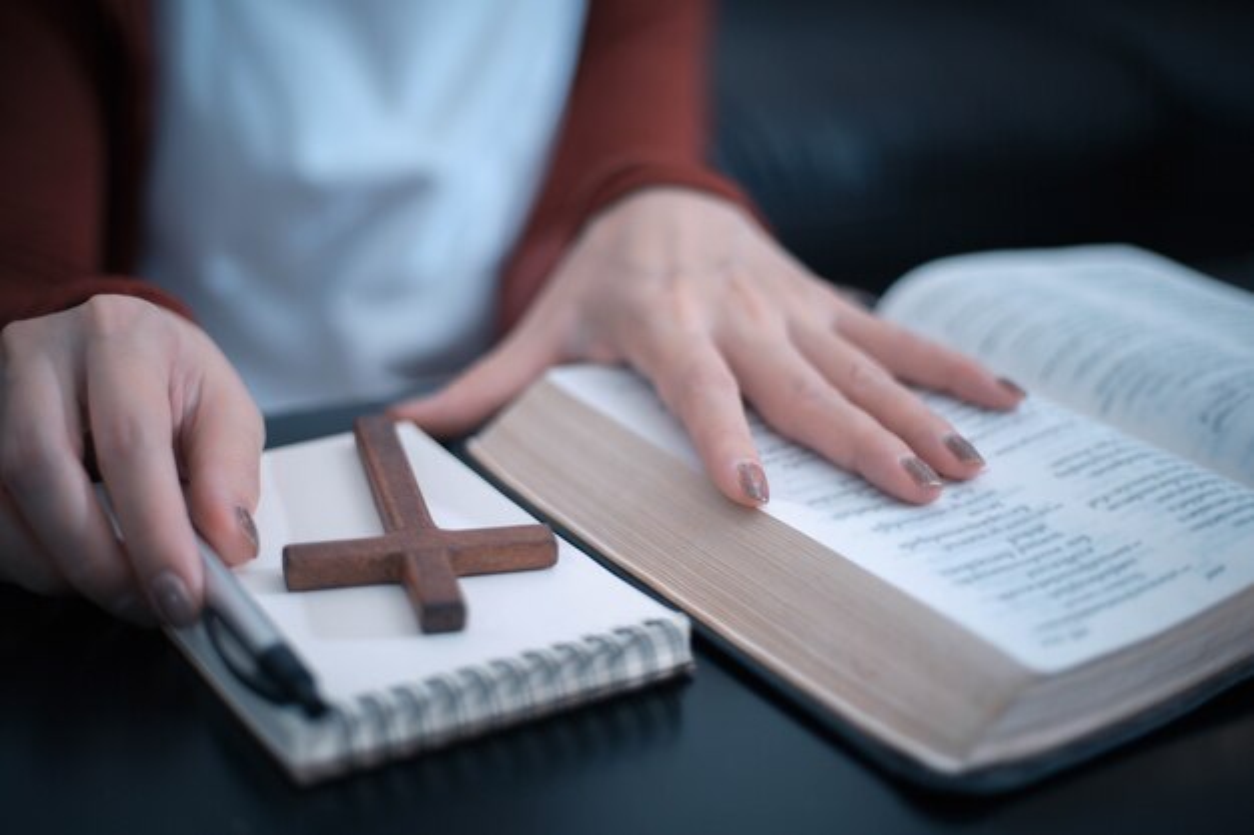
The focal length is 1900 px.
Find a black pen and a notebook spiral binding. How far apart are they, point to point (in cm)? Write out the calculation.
Black pen: pixel (257, 637), depth ≈ 45.8 cm
Notebook spiral binding: pixel (505, 693), depth ≈ 46.5 cm
Offset across the image ≈ 6.1 cm
Depth offset = 46.5 - 45.8 = 0.7 cm
Total distance = √(offset across the image² + depth offset²) = √(6.1² + 0.7²) = 6.1 cm
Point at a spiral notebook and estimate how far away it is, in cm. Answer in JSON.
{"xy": [387, 643], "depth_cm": 47.0}
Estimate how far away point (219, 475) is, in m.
0.52
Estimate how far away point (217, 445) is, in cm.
52.7
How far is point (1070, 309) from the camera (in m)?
0.69
